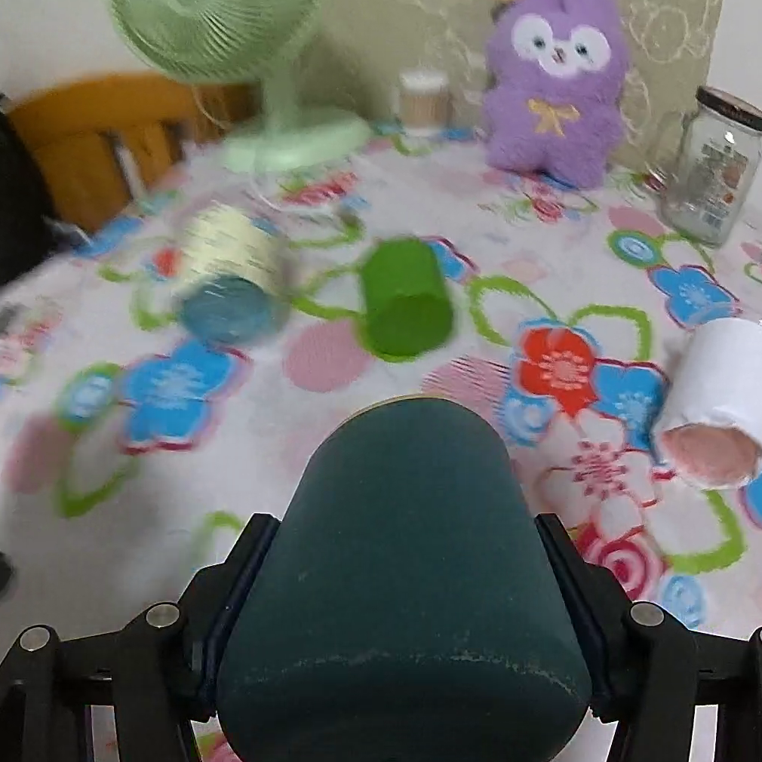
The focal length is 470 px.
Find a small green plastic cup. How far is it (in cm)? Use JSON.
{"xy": [410, 311], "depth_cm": 23.6}
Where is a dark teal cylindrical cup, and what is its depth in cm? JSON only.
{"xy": [401, 665], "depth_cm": 5.2}
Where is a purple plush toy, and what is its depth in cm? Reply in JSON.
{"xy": [557, 49], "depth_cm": 31.3}
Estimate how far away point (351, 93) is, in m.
0.479
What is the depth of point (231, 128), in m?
0.478
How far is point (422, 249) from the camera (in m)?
0.250
